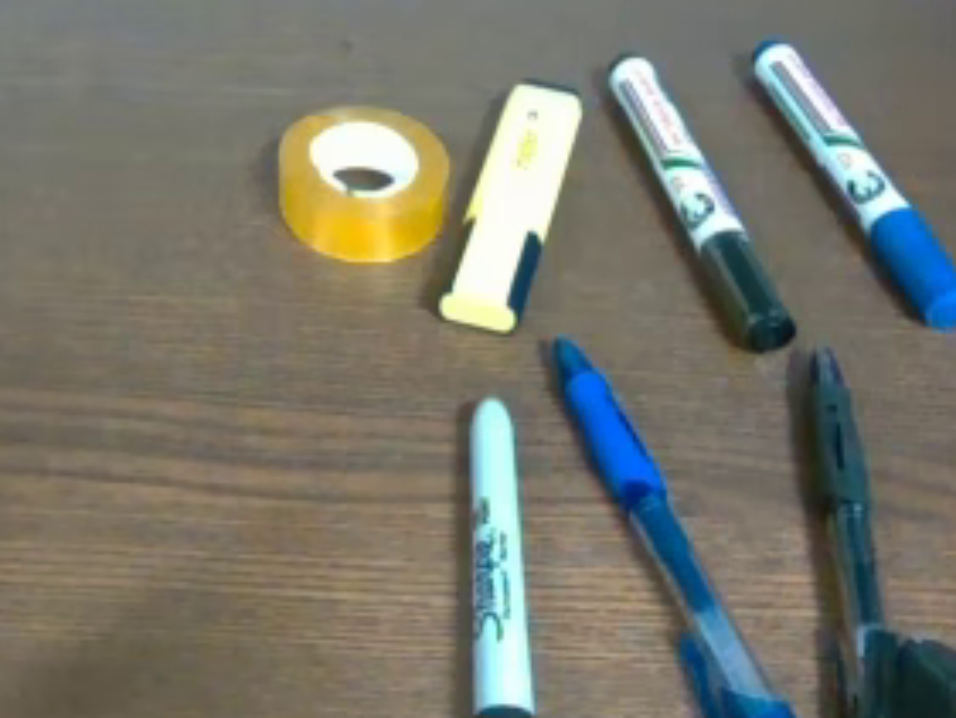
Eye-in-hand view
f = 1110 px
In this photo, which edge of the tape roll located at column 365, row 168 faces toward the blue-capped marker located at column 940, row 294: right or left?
Right
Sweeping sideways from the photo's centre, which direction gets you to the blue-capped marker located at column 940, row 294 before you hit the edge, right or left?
Right
